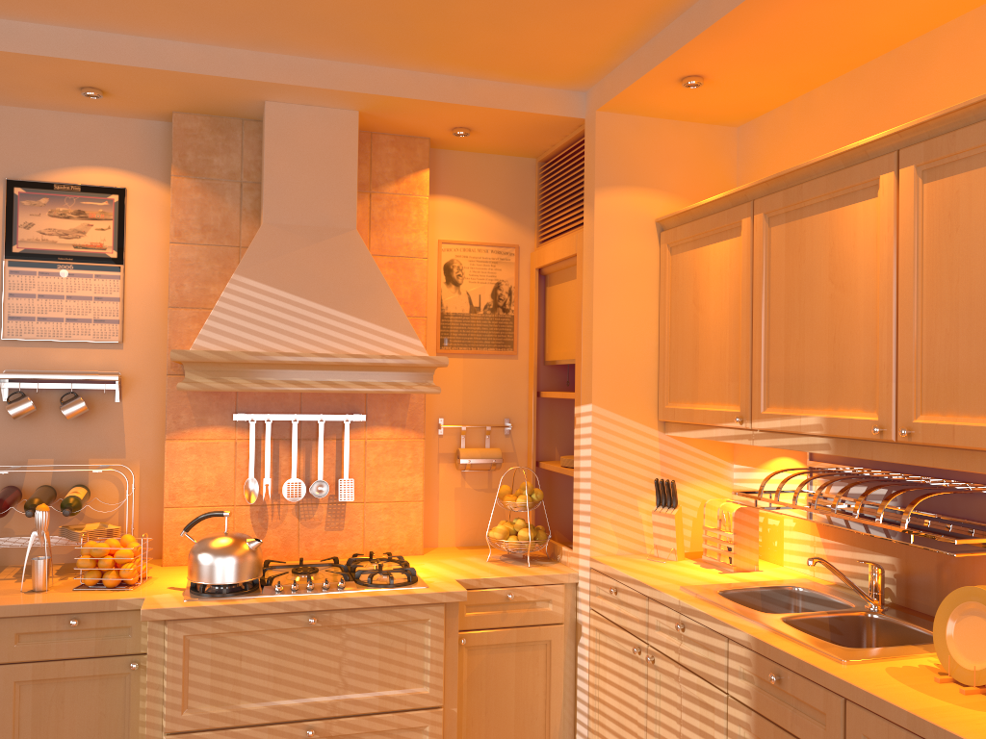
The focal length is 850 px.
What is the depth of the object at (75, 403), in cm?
320.8
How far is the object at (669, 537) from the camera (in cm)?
310.6
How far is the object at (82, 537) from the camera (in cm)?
311.8
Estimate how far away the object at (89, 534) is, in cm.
311.9
